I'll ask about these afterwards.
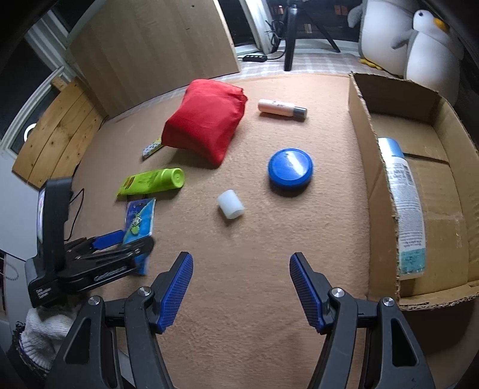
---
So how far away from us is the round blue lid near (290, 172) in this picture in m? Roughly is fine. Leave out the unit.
0.19
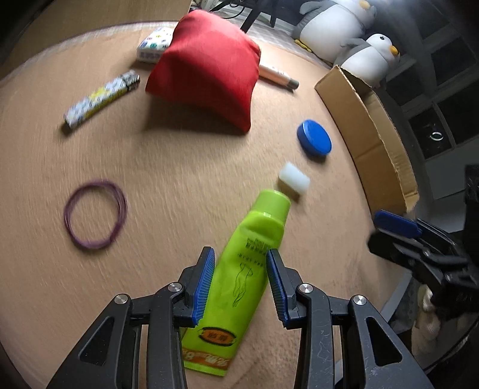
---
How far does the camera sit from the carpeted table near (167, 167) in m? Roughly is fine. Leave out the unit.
0.16
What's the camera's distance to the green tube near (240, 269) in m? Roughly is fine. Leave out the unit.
0.12
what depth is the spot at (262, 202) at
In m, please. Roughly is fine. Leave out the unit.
0.15
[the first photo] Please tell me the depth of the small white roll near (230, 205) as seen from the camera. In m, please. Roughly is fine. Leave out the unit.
0.19
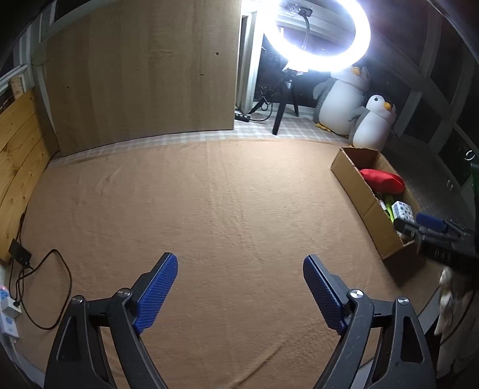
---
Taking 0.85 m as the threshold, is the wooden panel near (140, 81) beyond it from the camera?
No.
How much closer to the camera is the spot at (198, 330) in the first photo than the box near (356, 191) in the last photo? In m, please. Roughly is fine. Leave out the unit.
0.19
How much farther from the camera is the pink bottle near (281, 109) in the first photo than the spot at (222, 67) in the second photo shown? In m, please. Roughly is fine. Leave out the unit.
0.08
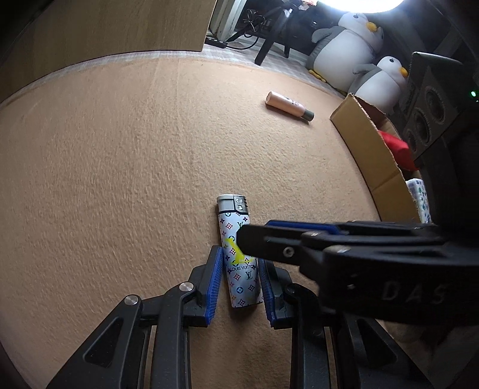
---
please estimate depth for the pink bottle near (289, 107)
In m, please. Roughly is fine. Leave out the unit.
0.23
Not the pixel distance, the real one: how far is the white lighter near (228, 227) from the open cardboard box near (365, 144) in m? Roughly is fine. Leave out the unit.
0.26
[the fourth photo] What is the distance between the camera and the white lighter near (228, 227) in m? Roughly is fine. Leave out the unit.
0.12
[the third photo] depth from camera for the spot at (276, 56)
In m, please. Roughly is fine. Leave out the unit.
0.45
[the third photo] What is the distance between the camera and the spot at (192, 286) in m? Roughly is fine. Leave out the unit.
0.23
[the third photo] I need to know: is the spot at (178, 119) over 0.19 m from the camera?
Yes.
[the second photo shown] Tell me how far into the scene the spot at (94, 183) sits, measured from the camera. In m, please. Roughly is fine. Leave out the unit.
0.13
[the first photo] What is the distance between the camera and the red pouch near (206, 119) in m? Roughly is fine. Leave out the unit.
0.22
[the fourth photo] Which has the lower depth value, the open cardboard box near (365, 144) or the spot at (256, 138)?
spot at (256, 138)
